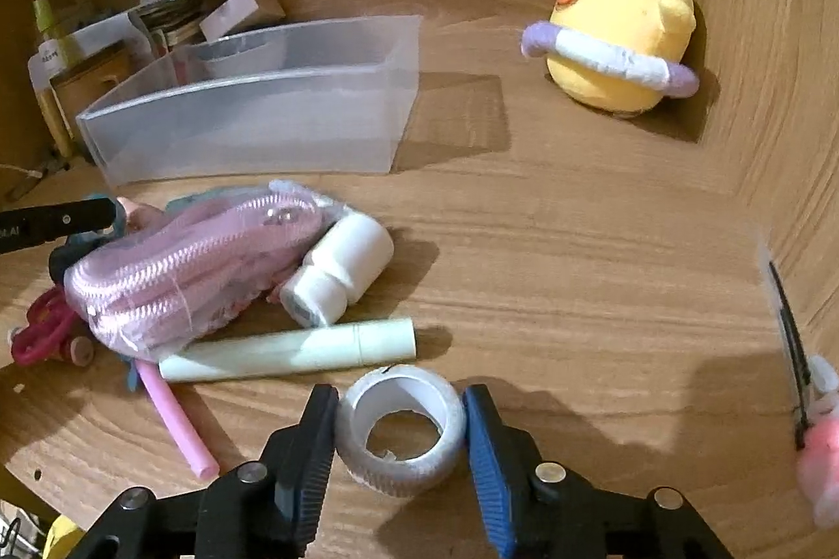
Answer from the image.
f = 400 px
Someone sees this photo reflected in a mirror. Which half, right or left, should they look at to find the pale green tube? right
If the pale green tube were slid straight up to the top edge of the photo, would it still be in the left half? yes
